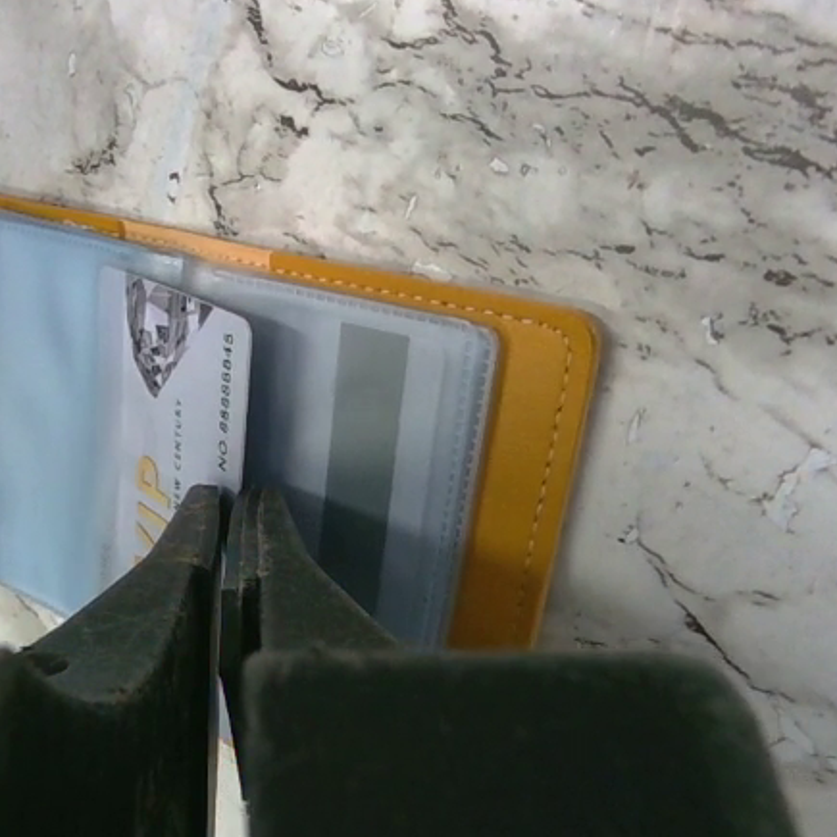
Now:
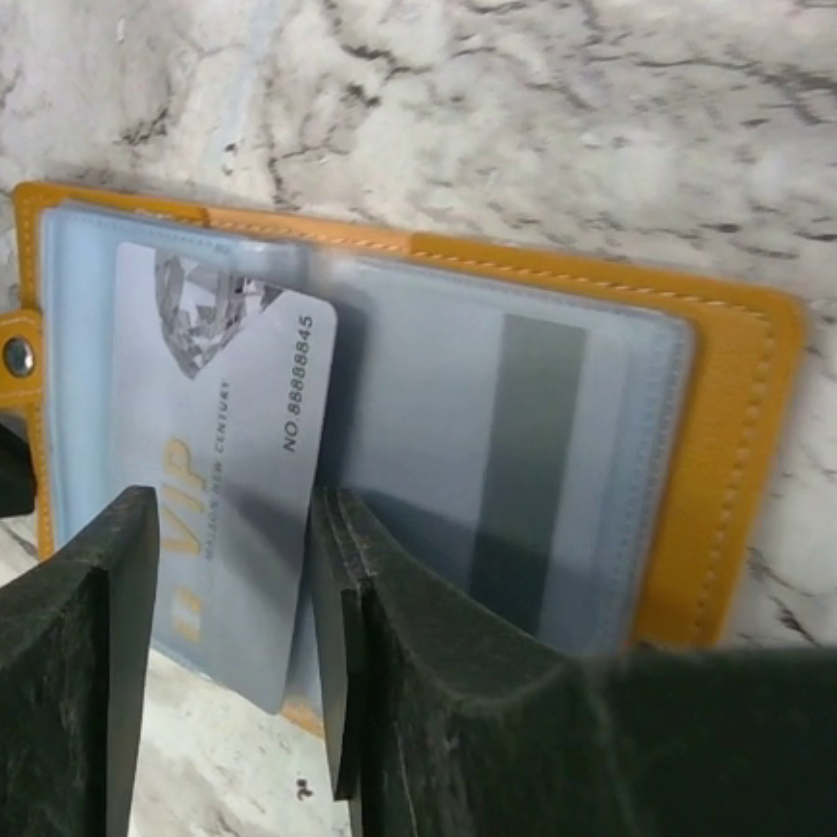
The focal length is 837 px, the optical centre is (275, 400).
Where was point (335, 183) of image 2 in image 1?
[270, 209]
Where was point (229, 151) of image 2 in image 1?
[173, 179]
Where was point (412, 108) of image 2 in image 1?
[338, 138]
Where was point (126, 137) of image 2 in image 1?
[77, 166]
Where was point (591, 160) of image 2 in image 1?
[500, 186]
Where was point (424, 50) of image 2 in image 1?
[348, 83]
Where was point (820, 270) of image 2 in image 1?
[707, 288]
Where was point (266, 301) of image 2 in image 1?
[204, 322]
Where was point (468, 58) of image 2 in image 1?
[388, 90]
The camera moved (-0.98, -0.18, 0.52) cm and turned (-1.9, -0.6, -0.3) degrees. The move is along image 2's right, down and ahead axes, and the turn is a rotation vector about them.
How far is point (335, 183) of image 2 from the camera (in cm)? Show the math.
Same point in image 1: (270, 209)
Lens distortion: small
Corrected for the turn = (270, 209) rotated by (1.9, 0.6, 0.3) degrees = (280, 180)
Shift in x = 280 − 335 = -55 px
Pixels from centre = 280 − 275 = 5 px
Depth = (focal length × move right − pixels from centre × move ahead) / shift = (837 × (-0.98) − 5 × 0.52) / (-55) = (-820.26 − 2.6) / (-55) = -822.86 / (-55) = 15.0 cm
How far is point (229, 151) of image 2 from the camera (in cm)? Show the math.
Same point in image 1: (173, 179)
Lens distortion: small
Corrected for the turn = (173, 179) rotated by (1.9, 0.6, 0.3) degrees = (182, 149)
Shift in x = 182 − 229 = -47 px
Pixels from centre = 182 − 275 = -93 px
Depth = (focal length × move right − pixels from centre × move ahead) / shift = (837 × (-0.98) − (-93) × 0.52) / (-47) = (-820.26 − (-48.36)) / (-47) = -771.9 / (-47) = 16.4 cm
